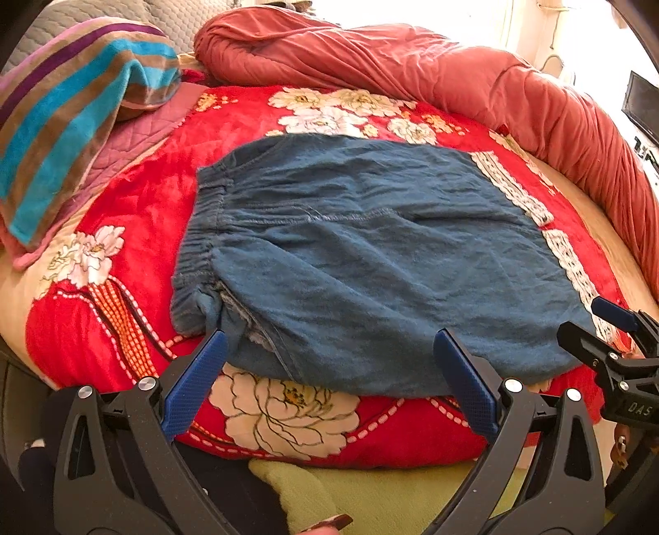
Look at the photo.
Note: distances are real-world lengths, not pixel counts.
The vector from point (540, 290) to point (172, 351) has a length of thirty-six centimetres.
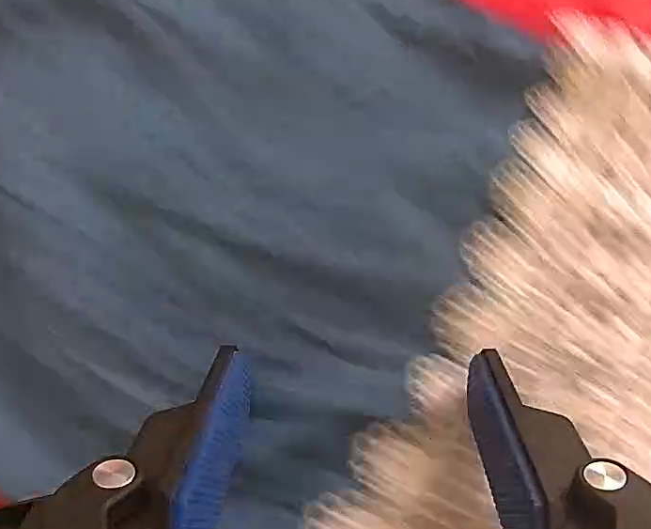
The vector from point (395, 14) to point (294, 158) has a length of eight centimetres.
